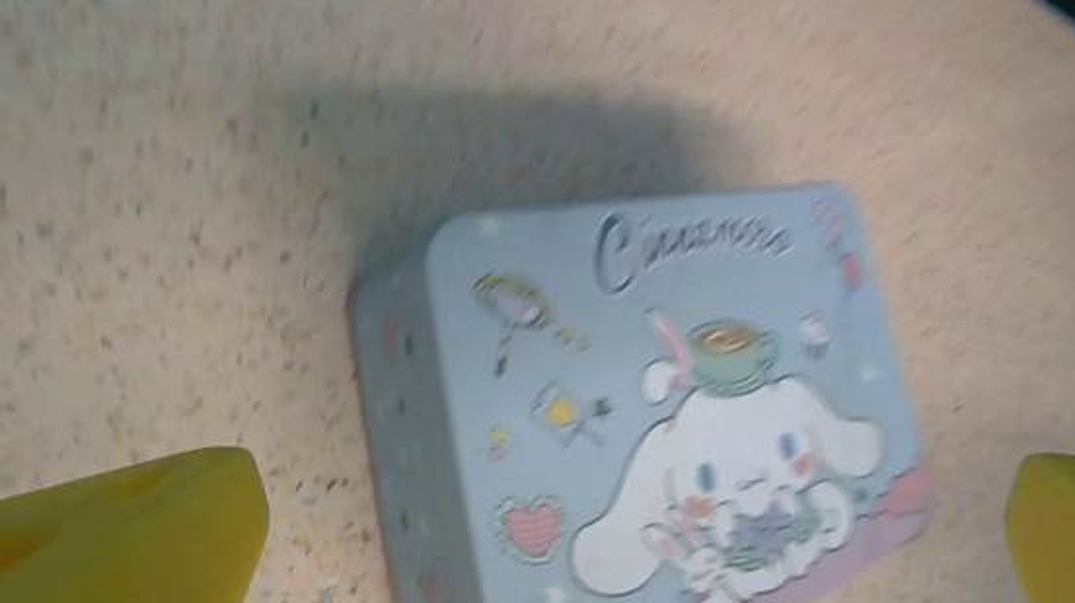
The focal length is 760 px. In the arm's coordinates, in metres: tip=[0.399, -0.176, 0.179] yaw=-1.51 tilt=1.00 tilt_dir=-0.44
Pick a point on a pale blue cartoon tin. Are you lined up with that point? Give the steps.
Pale blue cartoon tin: pixel (643, 432)
Going straight down, the gripper lands at: (290, 491)
Error right in the image ≈ 0.071 m
Error up in the image ≈ 0.016 m
Image right, in the arm's axes = (cos(yaw), sin(yaw)) = (cos(-1.51), sin(-1.51)) = (0.061, -0.998)
Image up, in the arm's axes = (-sin(yaw), cos(yaw)) = (0.998, 0.061)
Move = error right × image right + error up × image up = 0.071 × (0.061, -0.998) + 0.016 × (0.998, 0.061) = (0.020, -0.070) m
New position = tip + move = (0.399, -0.176) + (0.020, -0.070) = (0.419, -0.246) m
Length of the move = √(0.020² + (-0.070)²) = 0.073 m
Lined up (within 0.02 m)? 0.073 ≥ 0.02, so no
